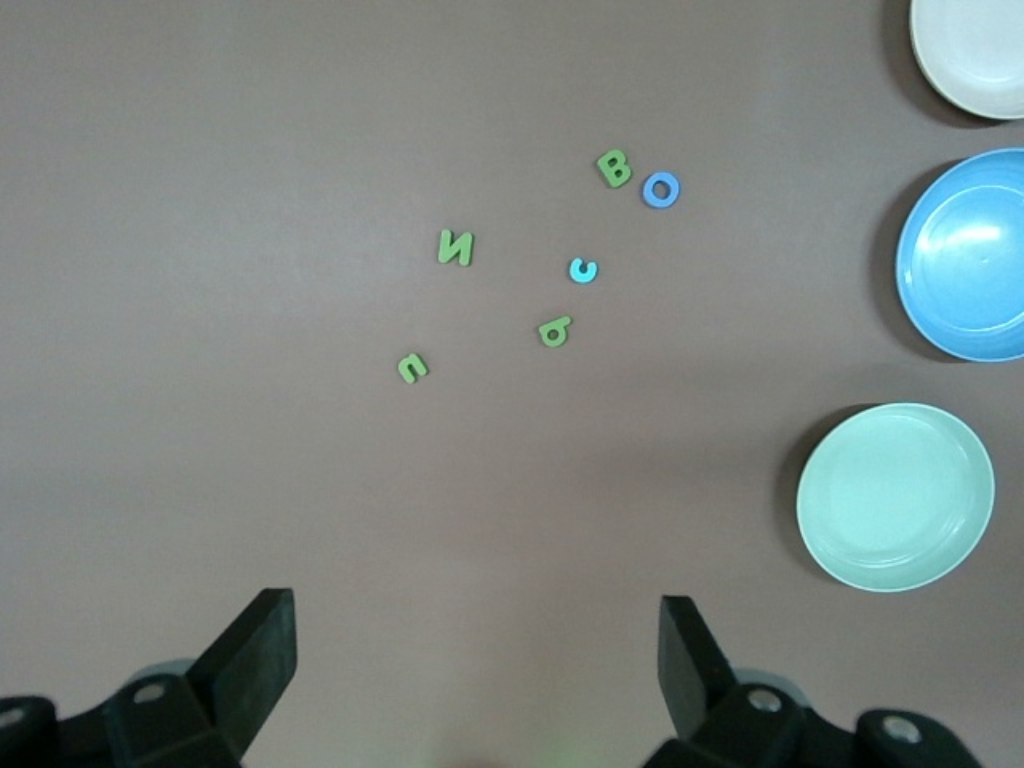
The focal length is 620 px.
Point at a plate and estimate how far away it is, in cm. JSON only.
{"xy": [898, 484], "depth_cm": 63.5}
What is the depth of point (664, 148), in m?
0.59
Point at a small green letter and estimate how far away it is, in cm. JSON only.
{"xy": [613, 164], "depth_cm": 59.1}
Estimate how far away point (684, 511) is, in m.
0.65
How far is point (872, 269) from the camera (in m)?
0.61
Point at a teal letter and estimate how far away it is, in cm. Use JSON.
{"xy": [410, 368], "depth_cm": 62.3}
